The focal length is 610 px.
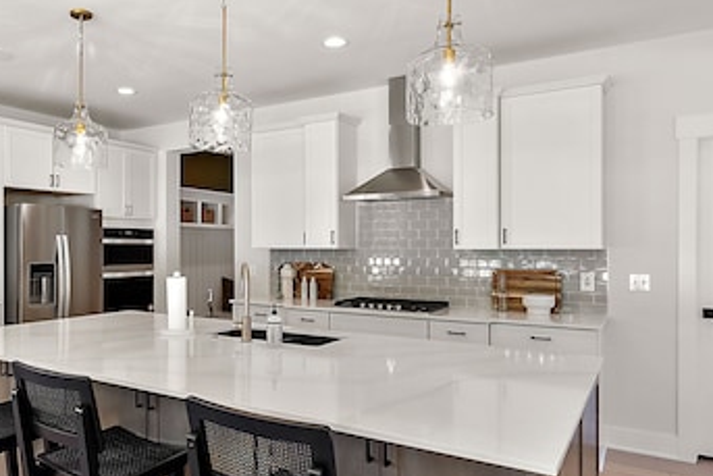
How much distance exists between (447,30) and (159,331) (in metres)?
1.93

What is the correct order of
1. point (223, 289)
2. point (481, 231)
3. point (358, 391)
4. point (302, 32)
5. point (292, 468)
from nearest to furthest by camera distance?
1. point (292, 468)
2. point (358, 391)
3. point (302, 32)
4. point (481, 231)
5. point (223, 289)

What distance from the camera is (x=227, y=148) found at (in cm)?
295

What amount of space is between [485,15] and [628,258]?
1.86 metres

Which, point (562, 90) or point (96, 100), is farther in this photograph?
point (96, 100)

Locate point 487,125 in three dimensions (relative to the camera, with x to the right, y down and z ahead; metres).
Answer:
(0.86, -0.77, 4.45)

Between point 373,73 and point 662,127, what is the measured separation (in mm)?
1916

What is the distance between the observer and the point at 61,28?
342cm

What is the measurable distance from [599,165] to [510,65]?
99cm

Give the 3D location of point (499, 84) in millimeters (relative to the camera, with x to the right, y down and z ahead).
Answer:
(973, -1088, 4607)

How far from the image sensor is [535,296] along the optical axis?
435cm

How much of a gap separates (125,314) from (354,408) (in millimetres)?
2397

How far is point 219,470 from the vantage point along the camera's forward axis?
154 cm

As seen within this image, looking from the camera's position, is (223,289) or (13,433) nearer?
(13,433)

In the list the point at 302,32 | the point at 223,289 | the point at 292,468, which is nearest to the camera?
the point at 292,468

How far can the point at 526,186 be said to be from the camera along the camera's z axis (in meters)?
4.34

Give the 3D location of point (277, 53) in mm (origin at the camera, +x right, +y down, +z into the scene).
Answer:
(-552, -1242, 4100)

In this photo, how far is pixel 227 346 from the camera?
2.63 meters

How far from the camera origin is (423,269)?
490 centimetres

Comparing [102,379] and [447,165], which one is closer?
[102,379]

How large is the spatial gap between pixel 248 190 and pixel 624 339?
3.25 m

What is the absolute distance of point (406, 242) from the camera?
497 cm

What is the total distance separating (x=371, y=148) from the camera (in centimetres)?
510
